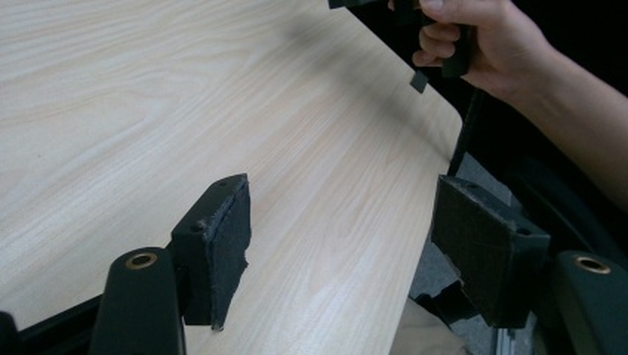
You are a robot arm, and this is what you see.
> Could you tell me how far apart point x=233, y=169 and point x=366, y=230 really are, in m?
0.116 meters
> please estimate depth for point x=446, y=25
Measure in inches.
11.3 inches
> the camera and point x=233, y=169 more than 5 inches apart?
yes
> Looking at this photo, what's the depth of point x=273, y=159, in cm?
25.1 centimeters
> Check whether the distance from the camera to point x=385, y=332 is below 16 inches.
yes
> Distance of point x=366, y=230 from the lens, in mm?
262 millimeters
